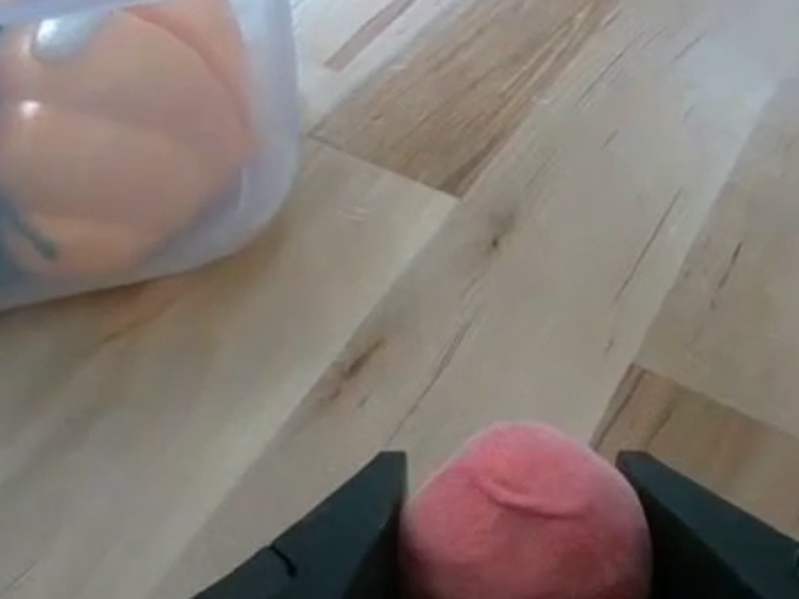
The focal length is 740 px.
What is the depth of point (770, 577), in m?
0.068
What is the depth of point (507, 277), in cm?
13.1
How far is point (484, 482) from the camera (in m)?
0.084
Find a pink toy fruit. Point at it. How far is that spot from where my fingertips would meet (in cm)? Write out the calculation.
Where the fingertips would meet: at (524, 494), depth ~ 11.0 cm
Pink toy fruit: at (525, 561), depth ~ 7.9 cm
Forward = object depth - fingertip depth = 7.9 - 11.0 = -3.1 cm
Right of the fingertips ~ -0.3 cm
Down from the fingertips ~ 0.2 cm
Distance = sqrt(forward**2 + right**2 + down**2) = sqrt((-3.1)**2 + (-0.3)**2 + 0.2**2) = 3.1 cm
